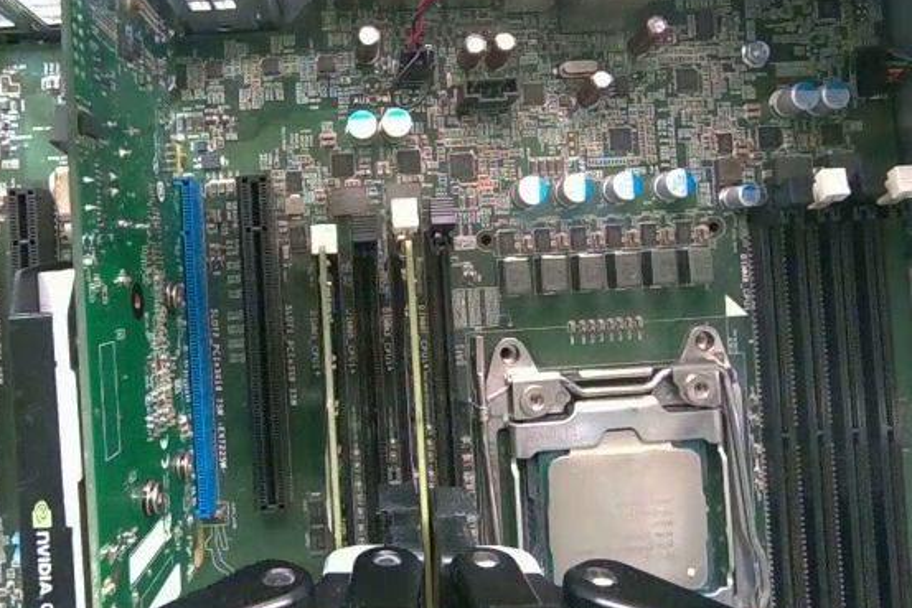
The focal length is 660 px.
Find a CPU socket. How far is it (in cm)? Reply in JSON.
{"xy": [624, 505], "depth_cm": 17.7}
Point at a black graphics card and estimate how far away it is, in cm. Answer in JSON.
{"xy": [63, 521], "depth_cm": 11.1}
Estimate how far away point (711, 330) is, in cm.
18.5
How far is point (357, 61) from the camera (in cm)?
18.4
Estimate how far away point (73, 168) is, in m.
0.111
